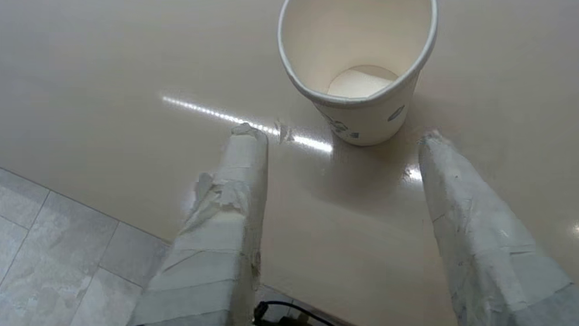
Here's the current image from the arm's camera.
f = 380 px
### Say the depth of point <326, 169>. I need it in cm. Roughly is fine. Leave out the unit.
24

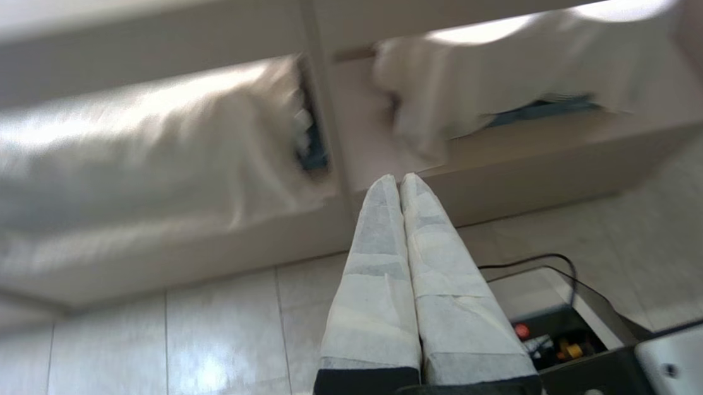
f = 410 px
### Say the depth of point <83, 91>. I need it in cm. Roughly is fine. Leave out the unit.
47

